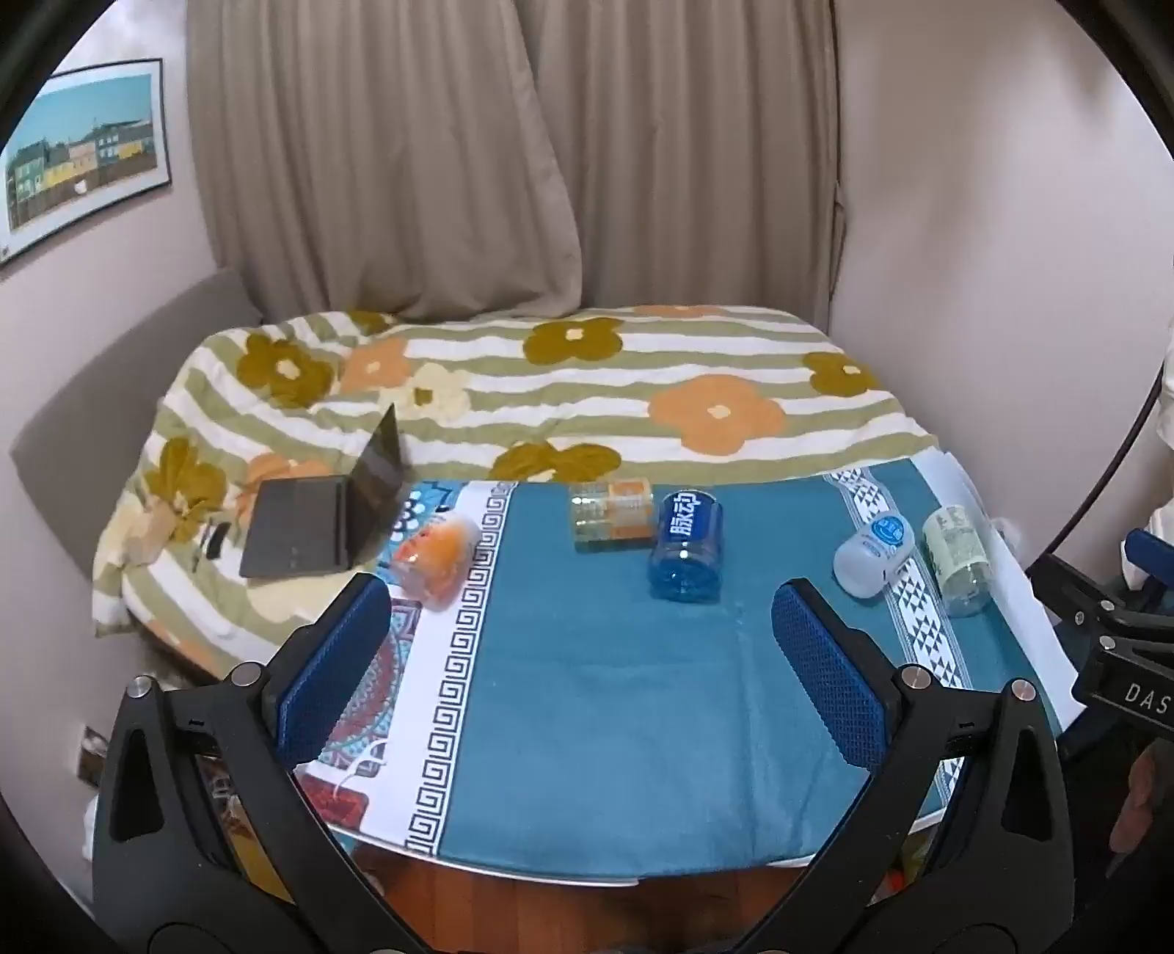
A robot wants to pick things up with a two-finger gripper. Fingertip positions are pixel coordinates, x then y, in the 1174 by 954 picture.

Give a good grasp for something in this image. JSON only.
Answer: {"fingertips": [[627, 549], [661, 495]]}

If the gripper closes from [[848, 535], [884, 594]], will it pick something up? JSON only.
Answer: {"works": true}

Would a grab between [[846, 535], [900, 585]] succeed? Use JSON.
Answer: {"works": true}

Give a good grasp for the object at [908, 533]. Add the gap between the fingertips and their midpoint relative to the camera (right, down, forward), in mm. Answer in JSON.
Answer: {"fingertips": [[850, 533], [903, 580]], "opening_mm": 76, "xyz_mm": [284, 102, 363]}

